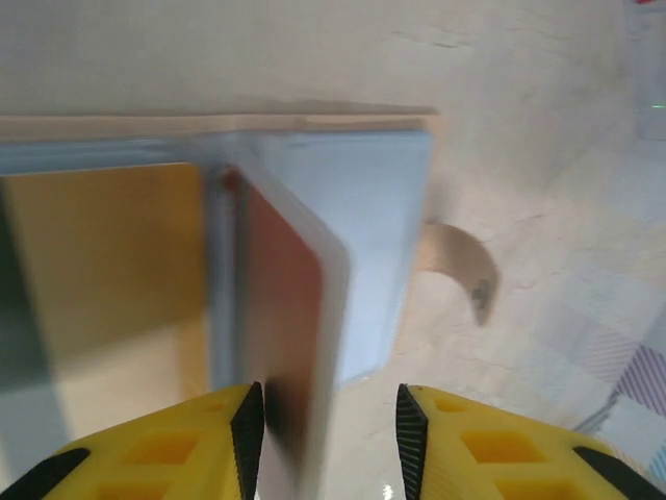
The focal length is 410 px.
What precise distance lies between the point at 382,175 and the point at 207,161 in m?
0.054

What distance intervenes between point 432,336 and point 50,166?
175 millimetres

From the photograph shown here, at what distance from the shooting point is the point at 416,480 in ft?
0.252

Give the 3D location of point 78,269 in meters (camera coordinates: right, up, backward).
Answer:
(-0.052, -0.004, -0.085)

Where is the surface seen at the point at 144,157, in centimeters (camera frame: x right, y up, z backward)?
(-4.0, 2.0, -8.8)

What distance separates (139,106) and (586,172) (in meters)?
0.236

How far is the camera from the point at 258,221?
8.7 cm

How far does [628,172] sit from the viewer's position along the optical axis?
267 mm

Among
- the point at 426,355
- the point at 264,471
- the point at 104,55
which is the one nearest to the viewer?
the point at 104,55

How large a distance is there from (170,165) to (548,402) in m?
0.438

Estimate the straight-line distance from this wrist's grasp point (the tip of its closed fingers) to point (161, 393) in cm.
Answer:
4.9

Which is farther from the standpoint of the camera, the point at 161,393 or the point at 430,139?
the point at 430,139

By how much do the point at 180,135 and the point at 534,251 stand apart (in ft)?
0.683

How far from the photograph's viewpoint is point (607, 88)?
7.98 inches

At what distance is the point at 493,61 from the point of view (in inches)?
5.72

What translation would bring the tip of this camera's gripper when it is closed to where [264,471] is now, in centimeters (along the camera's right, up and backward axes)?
(-1.7, -2.1, -1.1)

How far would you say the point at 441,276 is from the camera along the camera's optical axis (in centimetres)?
18.5

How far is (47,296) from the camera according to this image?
8.3cm

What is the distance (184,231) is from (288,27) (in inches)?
2.16

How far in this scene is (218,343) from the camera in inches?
4.49

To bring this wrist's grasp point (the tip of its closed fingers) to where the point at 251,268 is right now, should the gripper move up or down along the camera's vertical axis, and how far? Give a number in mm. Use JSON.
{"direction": "up", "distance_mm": 31}

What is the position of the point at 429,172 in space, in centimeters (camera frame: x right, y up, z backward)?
(3.7, 2.8, -14.7)

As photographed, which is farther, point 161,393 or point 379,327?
point 379,327

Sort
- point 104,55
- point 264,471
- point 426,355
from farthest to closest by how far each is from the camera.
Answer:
point 426,355, point 264,471, point 104,55

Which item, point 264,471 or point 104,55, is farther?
point 264,471

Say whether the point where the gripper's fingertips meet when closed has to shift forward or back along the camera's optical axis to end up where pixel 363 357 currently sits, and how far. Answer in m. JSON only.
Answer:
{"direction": "forward", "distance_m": 0.066}

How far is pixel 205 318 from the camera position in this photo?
0.356 feet
